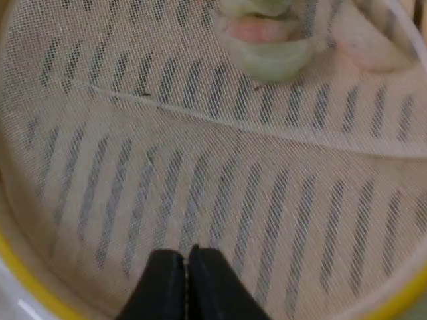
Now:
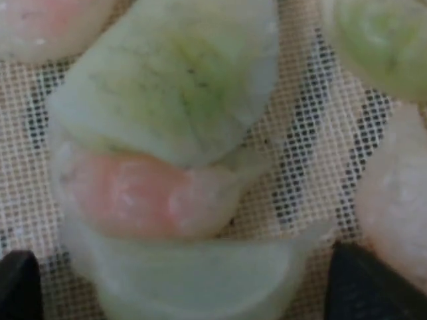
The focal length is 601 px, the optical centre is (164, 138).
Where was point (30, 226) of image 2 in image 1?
[209, 57]
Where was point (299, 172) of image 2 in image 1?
[310, 27]
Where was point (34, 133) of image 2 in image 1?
[206, 24]
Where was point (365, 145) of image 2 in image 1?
[335, 13]
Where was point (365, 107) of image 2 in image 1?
[333, 0]
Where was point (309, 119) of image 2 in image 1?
[312, 6]
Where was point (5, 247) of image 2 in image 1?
[201, 64]
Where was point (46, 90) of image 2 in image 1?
[208, 8]
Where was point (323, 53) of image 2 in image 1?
out of view
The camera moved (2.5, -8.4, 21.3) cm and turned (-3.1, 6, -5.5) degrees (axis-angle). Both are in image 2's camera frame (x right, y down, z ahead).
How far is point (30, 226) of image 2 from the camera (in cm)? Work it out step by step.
Same point in image 1: (209, 57)
Lens distortion: small
With the camera's turn undone = (209, 57) rotated by (3.1, -6, 5.5) degrees = (155, 26)
Disparity in y = 26 - 226 = -200 px
Pixels from centre = 26 - 138 = -112 px
Depth = (focal length · move down - pixels from centre · move ahead) / disparity = (601 · (-8.4) - (-112) · 21.3) / (-200) = (-5048.4 - (-2385.6)) / (-200) = -2662.8 / (-200) = 13.3 cm
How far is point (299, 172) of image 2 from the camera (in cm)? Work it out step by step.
Same point in image 1: (310, 27)
Lens distortion: small
With the camera's turn undone = (310, 27) rotated by (3.1, -6, 5.5) degrees = (257, 7)
Disparity in y = 7 - 172 = -165 px
Pixels from centre = 7 - 138 = -131 px
Depth = (focal length · move down - pixels from centre · move ahead) / disparity = (601 · (-8.4) - (-131) · 21.3) / (-165) = (-5048.4 - (-2790.3)) / (-165) = -2258.1 / (-165) = 13.7 cm
